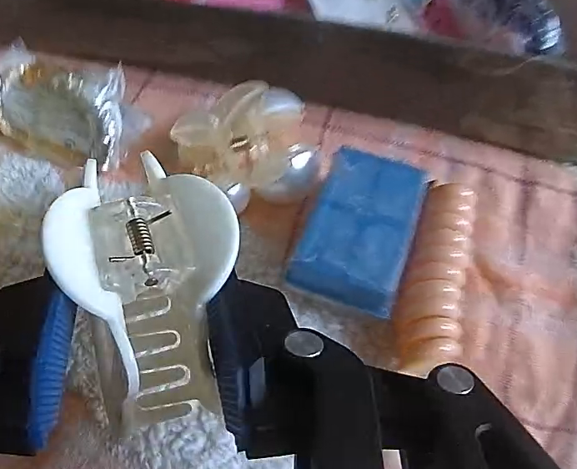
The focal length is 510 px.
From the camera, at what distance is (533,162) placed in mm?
172

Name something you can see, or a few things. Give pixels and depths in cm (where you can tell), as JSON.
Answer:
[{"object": "blue box", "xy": [361, 230], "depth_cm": 13.9}, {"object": "orange coiled band", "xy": [440, 272]}, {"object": "pale clip", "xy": [232, 130], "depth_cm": 15.2}, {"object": "bangles", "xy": [107, 127]}]

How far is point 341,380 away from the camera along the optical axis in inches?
3.00

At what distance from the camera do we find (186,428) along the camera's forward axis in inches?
5.25

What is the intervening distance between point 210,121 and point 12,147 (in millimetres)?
89

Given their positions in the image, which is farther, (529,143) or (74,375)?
(529,143)

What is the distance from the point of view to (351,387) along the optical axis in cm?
7.5

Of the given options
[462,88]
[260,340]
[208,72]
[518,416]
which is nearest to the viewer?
[260,340]

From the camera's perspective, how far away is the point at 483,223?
0.531ft

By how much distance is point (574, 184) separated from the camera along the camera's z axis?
16.5 centimetres

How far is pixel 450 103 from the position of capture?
167mm

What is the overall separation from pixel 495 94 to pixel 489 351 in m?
0.080

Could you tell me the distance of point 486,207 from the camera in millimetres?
165

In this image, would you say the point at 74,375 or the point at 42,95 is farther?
the point at 42,95

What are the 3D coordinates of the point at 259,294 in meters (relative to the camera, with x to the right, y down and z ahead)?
(-0.005, 0.011, 0.099)

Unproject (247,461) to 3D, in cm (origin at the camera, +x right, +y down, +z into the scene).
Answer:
(-0.7, 6.2, 12.9)

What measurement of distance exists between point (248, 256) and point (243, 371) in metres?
0.082

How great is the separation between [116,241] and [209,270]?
2.2 centimetres
